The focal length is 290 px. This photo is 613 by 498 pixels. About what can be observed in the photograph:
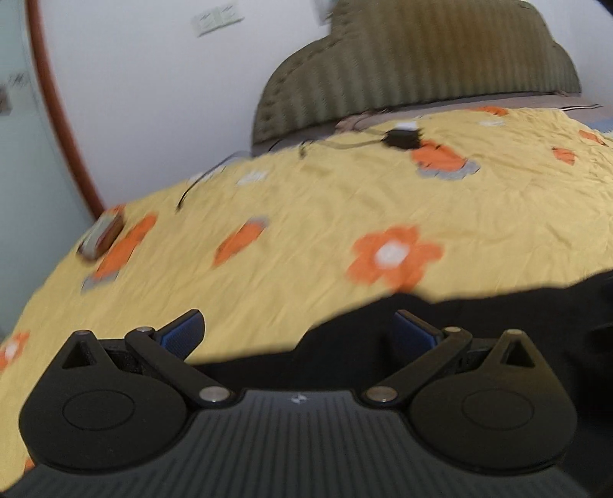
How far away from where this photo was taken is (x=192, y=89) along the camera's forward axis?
36.03 inches

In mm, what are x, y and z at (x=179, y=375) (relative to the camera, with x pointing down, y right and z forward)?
(37, -33, 67)

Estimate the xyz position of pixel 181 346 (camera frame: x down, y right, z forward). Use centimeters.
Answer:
(4.4, -4.9, 10.7)

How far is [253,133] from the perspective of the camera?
1.028 meters

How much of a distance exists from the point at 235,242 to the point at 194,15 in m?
0.987

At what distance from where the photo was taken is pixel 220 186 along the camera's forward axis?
0.593 meters

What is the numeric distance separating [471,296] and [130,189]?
125.8 centimetres

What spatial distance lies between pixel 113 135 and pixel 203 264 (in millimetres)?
989

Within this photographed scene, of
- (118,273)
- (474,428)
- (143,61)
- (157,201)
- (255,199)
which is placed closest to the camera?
(474,428)

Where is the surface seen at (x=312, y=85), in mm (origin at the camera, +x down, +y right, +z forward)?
(-574, 48, 937)

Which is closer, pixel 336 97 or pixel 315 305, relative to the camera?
pixel 315 305

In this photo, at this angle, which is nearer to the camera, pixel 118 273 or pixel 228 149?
pixel 118 273

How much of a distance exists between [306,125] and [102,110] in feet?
2.796

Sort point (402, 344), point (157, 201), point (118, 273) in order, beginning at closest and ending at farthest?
point (402, 344)
point (118, 273)
point (157, 201)

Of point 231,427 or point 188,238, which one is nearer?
point 231,427

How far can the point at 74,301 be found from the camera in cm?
34.8

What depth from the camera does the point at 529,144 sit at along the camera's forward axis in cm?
39.9

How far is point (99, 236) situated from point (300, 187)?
1.387 ft

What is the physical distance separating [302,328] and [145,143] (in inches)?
42.70

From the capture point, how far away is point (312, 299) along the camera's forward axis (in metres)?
0.252

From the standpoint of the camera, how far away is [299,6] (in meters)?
0.809

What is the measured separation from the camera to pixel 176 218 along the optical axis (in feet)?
1.675

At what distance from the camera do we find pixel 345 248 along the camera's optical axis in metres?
0.302
